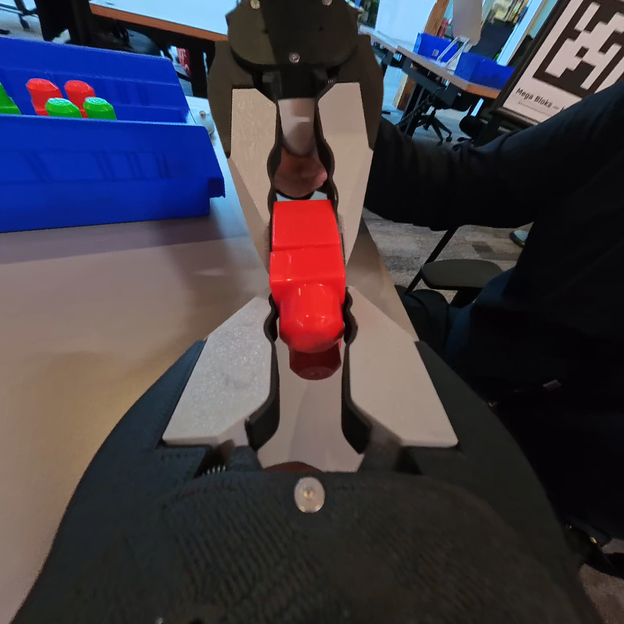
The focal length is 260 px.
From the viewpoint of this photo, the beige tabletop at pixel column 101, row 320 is 21.5 cm away.
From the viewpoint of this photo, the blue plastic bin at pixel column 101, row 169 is 23.5 cm away.
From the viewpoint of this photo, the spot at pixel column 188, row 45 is 123.8 cm away.
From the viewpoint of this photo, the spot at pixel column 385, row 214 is 35.5 cm away.
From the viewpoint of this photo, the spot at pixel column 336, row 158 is 13.9 cm away.
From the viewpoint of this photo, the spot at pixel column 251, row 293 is 26.2 cm away.
